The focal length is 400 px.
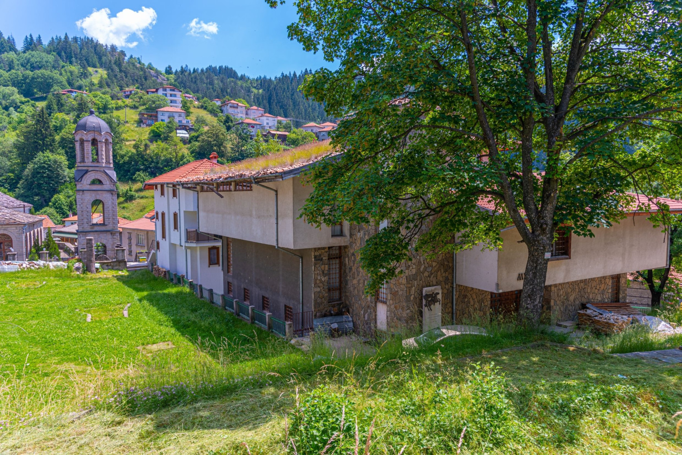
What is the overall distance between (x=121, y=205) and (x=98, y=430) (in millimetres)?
80942

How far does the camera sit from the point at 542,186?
9.06 meters

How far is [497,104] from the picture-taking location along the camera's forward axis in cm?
834

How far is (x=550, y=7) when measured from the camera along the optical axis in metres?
6.89

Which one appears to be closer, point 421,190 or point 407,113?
point 407,113

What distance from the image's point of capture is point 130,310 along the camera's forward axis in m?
18.1

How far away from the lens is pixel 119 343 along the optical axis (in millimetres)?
13250

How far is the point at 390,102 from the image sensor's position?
868cm

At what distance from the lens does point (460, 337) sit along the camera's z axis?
774 centimetres

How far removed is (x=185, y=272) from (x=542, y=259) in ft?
71.9

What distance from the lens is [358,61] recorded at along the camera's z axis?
7.67 metres

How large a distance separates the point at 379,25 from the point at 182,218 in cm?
1935

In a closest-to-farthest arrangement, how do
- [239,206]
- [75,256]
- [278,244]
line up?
[278,244], [239,206], [75,256]

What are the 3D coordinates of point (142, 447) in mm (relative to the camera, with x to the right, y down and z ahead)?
(-1975, 2185, 3955)

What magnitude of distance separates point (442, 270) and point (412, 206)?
418 centimetres

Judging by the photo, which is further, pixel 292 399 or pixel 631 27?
pixel 631 27

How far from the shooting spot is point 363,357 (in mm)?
6770

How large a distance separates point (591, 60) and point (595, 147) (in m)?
2.48

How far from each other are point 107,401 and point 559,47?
10.9 meters

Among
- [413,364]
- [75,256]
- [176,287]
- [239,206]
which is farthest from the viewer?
[75,256]

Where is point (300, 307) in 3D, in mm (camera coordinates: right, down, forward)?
(-1518, 2986, 14859)

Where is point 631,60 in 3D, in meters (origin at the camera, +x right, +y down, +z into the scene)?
(6.00, -3.44, 8.22)
